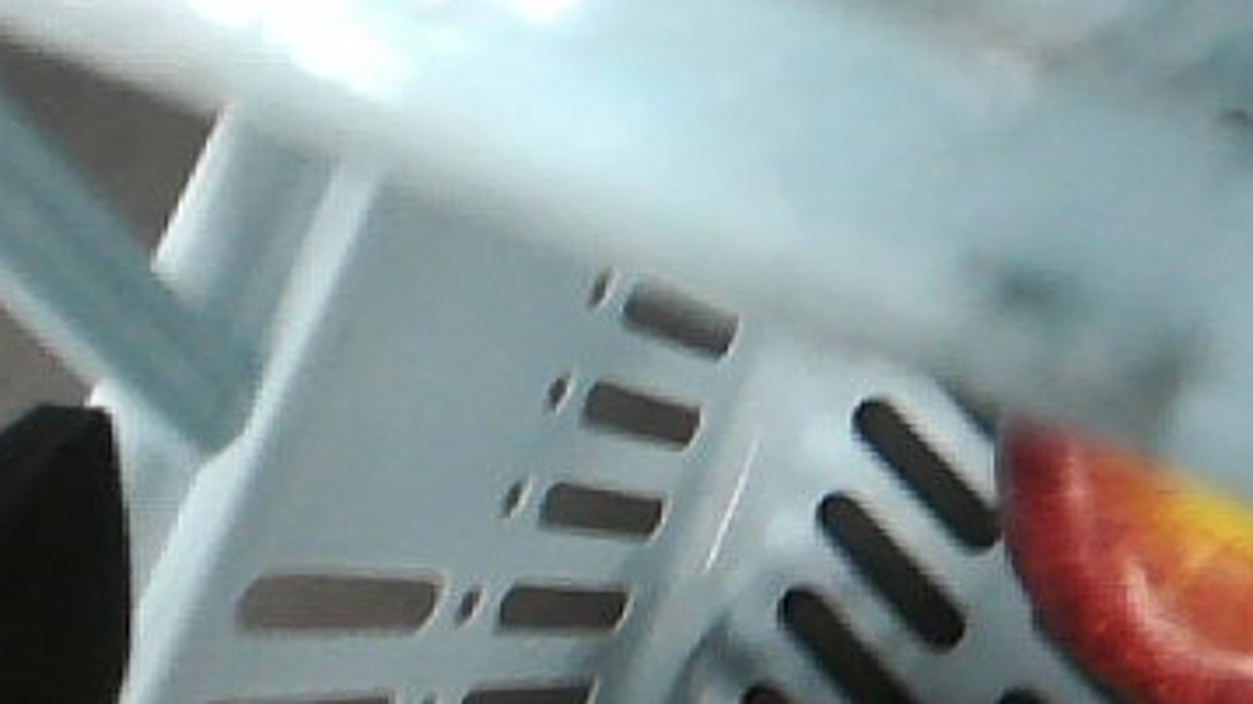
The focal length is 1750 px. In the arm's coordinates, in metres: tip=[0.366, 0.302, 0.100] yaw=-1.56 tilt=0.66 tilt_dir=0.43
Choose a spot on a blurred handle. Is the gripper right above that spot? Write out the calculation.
Blurred handle: at (645, 194)
Where the gripper would land: (999, 528)
Error right in the picture ≈ 0.011 m, ignoring height (the point only appears left of the landing spot because of the viewpoint)
Error up in the picture ≈ 0.016 m
Picture right, in the arm's axes = (cos(yaw), sin(yaw)) = (cos(-1.56), sin(-1.56)) = (0.011, -1.000)
Picture up, in the arm's axes = (-sin(yaw), cos(yaw)) = (1.000, 0.011)
Move = error right × picture right + error up × picture up = 0.011 × (0.011, -1.000) + 0.016 × (1.000, 0.011) = (0.016, -0.011) m
Target = tip + move = (0.366, 0.302) + (0.016, -0.011) = (0.382, 0.291) m
Length of the move = √(0.016² + (-0.011)²) = 0.019 m
Lined up (within 0.02 m)? 0.019 < 0.02, so yes
